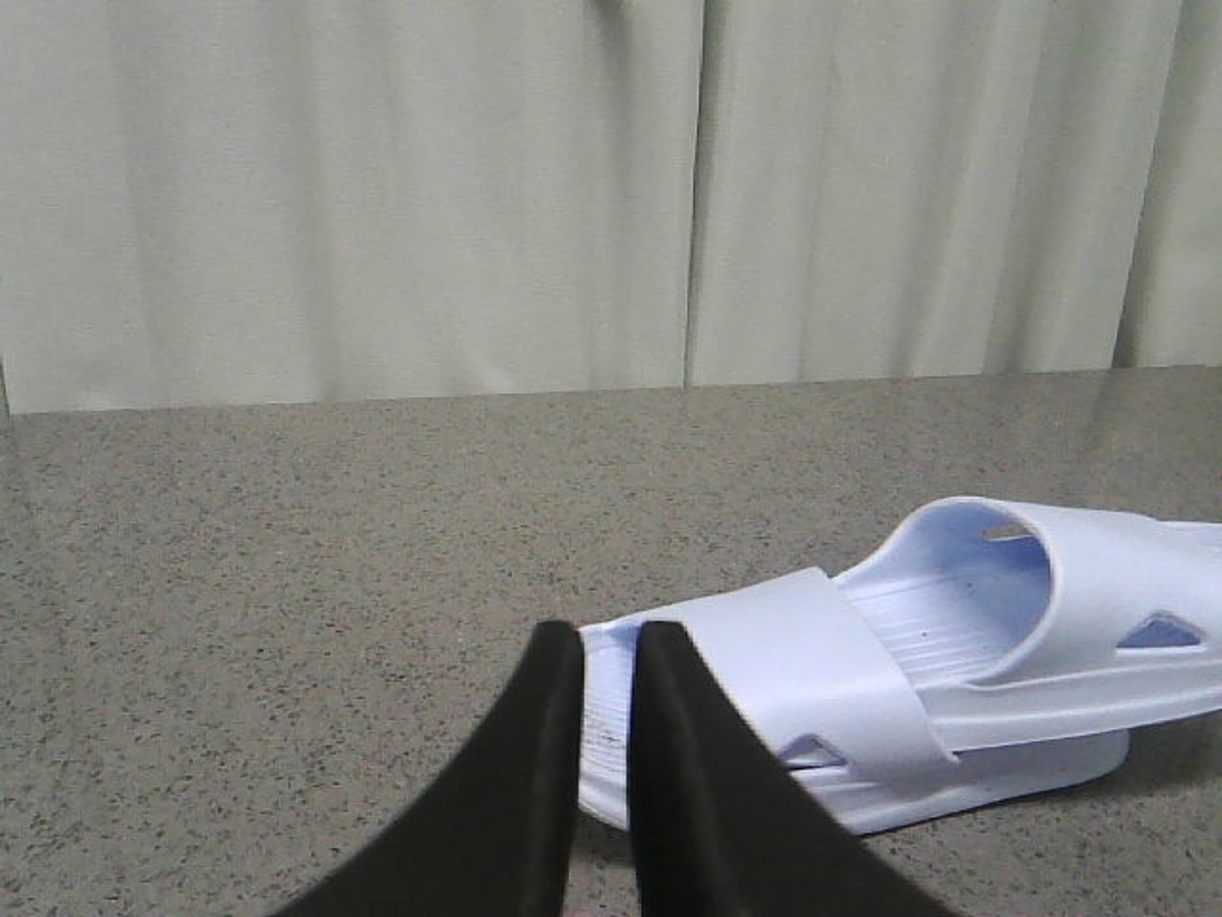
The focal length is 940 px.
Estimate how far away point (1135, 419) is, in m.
0.701
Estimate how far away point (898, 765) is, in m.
0.302
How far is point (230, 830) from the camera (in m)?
0.305
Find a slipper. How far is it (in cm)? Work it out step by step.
Pixel: (969, 669)
Endpoints: (874, 554), (936, 816)
Apparent size = √((936 − 874)² + (816 − 554)²) = 269 px
True size ≈ 10.0 cm
Depth = focal length × true size ÷ apparent size = 940 × 10.0 ÷ 269 = 34.9 cm
